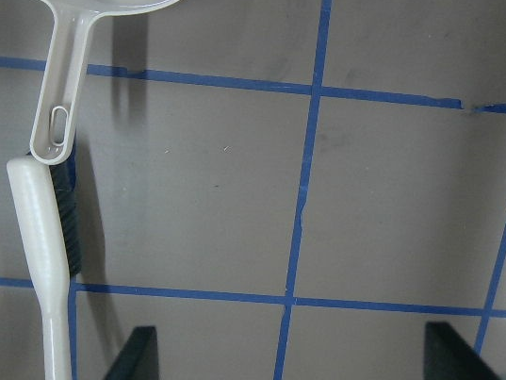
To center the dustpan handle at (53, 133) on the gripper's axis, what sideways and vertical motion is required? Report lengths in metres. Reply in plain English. To line the gripper up with the dustpan handle at (53, 133) in its own frame, it should move 0.184 metres left and 0.075 metres up.
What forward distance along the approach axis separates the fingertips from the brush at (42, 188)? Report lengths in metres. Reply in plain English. Depth-wise, along the approach, the brush at (42, 188) lies in front of the fingers by 0.243 metres.
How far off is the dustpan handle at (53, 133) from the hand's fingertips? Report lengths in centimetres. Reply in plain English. From the end effector fingertips to the dustpan handle at (53, 133) it is 29.1 centimetres.
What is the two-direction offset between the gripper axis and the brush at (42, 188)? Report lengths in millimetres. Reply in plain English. In gripper coordinates, pointing the fingers straight at the brush at (42, 188) calls for a shift of 209 millimetres left and 25 millimetres up.
